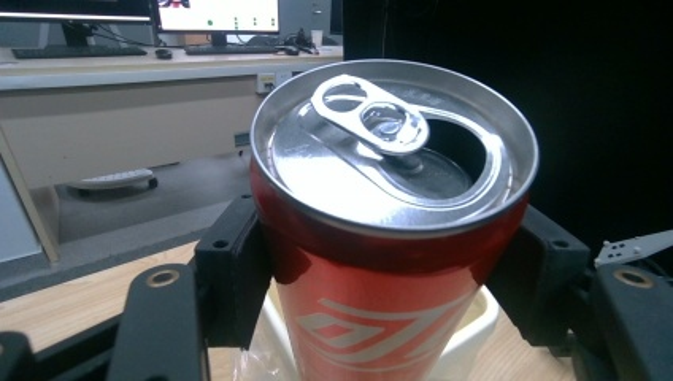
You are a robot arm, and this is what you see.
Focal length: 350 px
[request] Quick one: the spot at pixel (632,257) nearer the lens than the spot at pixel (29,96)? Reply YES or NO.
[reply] YES
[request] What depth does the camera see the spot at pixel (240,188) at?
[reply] 2.110 metres
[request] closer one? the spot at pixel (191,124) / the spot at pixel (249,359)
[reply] the spot at pixel (249,359)
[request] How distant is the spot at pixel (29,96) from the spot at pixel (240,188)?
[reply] 1.082 metres
